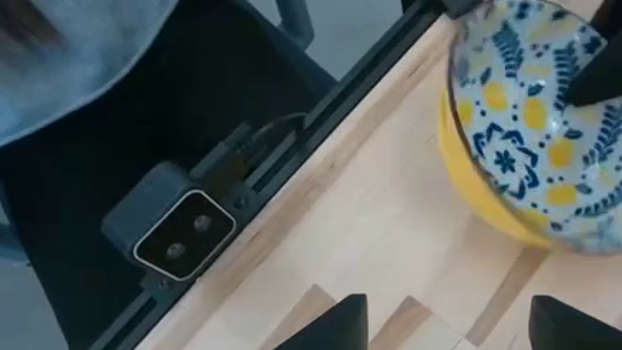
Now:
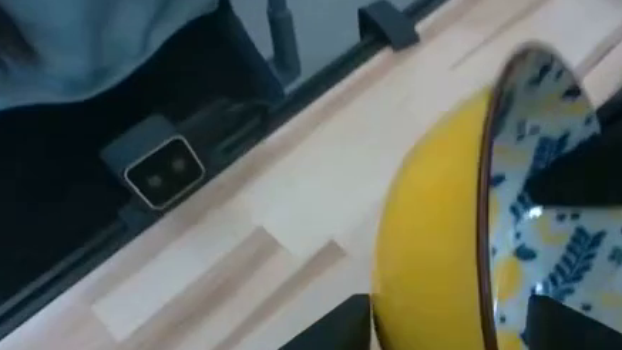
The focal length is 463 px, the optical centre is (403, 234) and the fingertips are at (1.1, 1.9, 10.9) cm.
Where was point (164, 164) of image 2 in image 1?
[183, 226]
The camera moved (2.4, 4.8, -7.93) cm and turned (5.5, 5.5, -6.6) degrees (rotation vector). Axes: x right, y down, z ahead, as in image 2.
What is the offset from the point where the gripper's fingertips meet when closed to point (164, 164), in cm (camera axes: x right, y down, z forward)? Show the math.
Same point in image 1: (183, 226)
Lens distortion: small
Corrected for the turn = (183, 226) rotated by (-5.5, -5.5, 6.6) degrees = (126, 242)
Parallax in y = 242 − 164 = 78 px
Pixels from centre = 242 − 234 = 8 px
Depth = (focal length × move down − pixels from centre × move ahead) ÷ parallax = (463 × 4.8 − 8 × (-7.93)) ÷ 78 = (2222.4 − (-63.44)) ÷ 78 = 2285.84 ÷ 78 = 29.3 cm
Right of the camera ≈ -15.3 cm
Down from the camera ≈ -4.5 cm
Offset = (right, down, depth) − fingertips = (-15.3, -4.5, 29.3) − (1.1, 1.9, 10.9) = (-16.4, -6.4, 18.4) cm
If I closed now, would that point be between the fingertips? no
